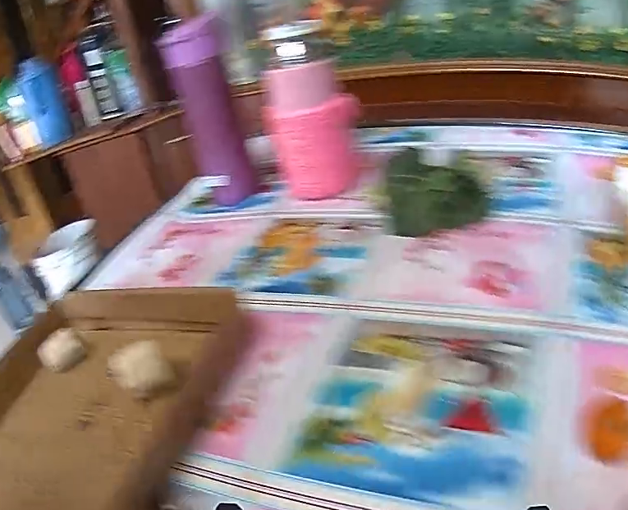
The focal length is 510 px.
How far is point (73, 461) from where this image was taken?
280mm

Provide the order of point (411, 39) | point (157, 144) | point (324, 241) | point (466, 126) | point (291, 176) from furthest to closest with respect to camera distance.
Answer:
1. point (157, 144)
2. point (411, 39)
3. point (466, 126)
4. point (291, 176)
5. point (324, 241)

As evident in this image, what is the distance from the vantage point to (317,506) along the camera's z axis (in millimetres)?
221

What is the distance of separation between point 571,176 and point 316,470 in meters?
0.399

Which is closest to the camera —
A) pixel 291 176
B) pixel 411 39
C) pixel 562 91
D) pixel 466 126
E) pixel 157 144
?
pixel 291 176

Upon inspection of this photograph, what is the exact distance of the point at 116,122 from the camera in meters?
1.613

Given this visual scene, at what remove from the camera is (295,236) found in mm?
474

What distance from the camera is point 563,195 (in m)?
0.446

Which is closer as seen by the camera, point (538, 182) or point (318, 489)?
point (318, 489)

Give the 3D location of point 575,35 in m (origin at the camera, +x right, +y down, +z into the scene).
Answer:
(0.631, -0.612, 1.100)

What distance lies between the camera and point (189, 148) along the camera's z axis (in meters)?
1.598

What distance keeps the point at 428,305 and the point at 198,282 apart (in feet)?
0.689

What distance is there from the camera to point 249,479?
245 mm

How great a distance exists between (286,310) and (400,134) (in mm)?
349

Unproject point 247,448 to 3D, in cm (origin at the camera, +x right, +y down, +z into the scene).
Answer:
(-3.9, 10.6, 26.5)

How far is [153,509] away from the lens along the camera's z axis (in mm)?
240

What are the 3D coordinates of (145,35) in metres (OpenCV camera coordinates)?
(-0.581, -0.776, 1.555)

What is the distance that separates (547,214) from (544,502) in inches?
11.45

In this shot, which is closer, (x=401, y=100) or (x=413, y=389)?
(x=413, y=389)

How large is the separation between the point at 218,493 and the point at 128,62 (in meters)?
1.686

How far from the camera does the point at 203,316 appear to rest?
35.9 cm

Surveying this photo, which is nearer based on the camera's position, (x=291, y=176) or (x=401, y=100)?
(x=291, y=176)

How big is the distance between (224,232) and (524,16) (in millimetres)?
1082
